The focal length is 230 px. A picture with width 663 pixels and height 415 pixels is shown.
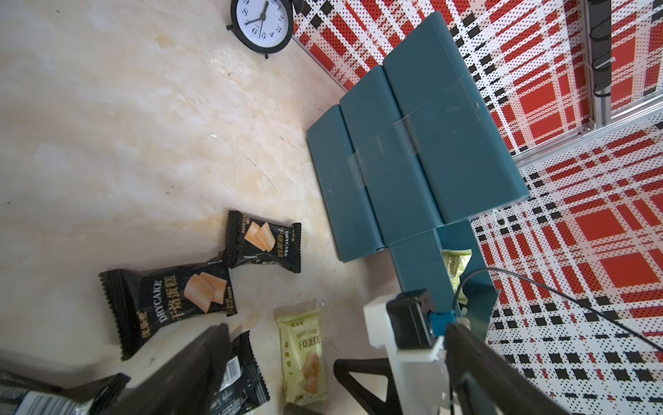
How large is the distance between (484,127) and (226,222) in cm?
26.1

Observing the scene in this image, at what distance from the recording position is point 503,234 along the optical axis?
2.537 ft

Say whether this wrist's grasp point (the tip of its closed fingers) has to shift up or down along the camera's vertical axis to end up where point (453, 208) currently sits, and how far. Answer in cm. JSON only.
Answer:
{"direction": "up", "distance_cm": 4.7}

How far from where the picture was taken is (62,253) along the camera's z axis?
0.15 metres

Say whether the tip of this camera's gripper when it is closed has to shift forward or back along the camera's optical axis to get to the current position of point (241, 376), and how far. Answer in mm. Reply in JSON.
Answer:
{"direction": "forward", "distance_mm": 89}

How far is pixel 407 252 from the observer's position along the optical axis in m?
0.27

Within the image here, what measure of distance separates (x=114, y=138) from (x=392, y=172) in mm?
263

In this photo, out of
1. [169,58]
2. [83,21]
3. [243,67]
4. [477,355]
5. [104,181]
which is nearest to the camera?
[477,355]

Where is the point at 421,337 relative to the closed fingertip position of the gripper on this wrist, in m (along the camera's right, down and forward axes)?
(0.057, 0.032, 0.060)

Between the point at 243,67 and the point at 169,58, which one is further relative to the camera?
the point at 243,67

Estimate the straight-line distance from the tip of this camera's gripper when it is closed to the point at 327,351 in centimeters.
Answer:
20.1

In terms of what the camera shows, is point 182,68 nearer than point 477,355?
No

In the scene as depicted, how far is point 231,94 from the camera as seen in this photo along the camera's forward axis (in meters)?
0.30

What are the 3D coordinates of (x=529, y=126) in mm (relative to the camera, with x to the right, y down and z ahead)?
(596, -225, 714)

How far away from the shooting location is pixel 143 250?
17.9 cm

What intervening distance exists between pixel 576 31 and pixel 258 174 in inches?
28.60

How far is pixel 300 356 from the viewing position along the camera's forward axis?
0.22 meters

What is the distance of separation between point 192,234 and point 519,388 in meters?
0.23

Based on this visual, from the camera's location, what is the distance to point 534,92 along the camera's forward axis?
62.5cm

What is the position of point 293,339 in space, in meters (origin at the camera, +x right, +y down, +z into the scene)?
(-0.040, 0.121, 0.225)

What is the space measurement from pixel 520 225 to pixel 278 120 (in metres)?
0.81

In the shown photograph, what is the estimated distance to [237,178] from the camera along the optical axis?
0.26 metres

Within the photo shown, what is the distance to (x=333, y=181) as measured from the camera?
0.34 metres

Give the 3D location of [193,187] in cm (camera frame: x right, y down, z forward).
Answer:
(-13.5, -1.6, 22.4)

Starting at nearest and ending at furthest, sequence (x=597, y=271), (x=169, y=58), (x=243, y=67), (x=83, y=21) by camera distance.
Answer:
(x=83, y=21) → (x=169, y=58) → (x=243, y=67) → (x=597, y=271)

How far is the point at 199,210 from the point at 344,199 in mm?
175

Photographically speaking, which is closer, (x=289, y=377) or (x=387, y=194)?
(x=289, y=377)
